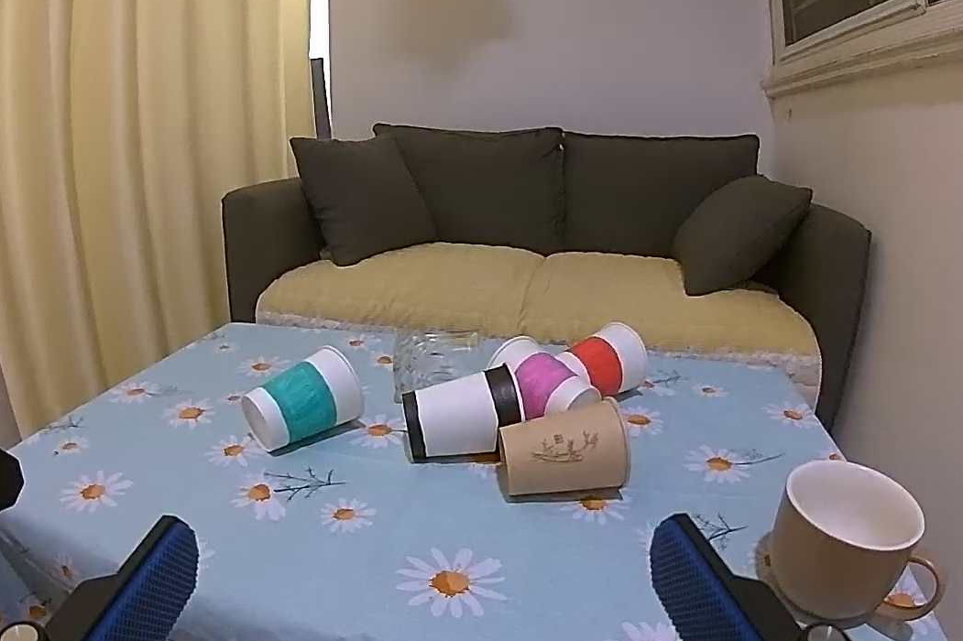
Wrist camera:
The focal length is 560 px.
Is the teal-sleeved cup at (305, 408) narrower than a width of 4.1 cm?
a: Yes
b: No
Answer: b
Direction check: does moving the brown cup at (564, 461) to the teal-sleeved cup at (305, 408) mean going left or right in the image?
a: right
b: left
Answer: b
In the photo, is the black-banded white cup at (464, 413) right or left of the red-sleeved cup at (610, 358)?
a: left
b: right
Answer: a
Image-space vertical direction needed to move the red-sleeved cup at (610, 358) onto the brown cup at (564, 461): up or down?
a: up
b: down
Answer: b
